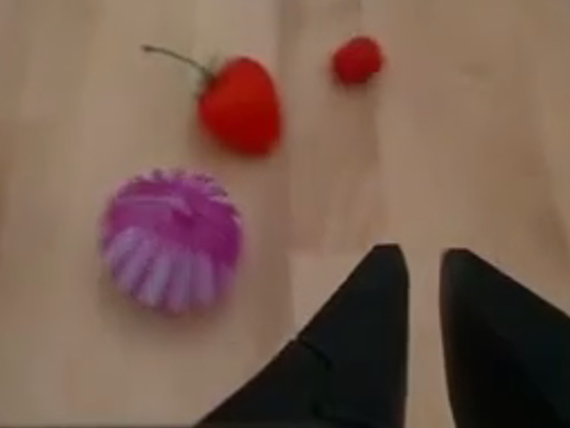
Right or left? Which way must the purple striped ball seen at [172, 235] be moved for it to appear horizontally centred in the photo?
Right
Is the purple striped ball seen at [172, 235] too wide for the jaws at an opening of 1 inch? Return a boolean.
True
On screen, relative to the strawberry seen at [242, 120], is the purple striped ball seen at [172, 235] up or down?
Down
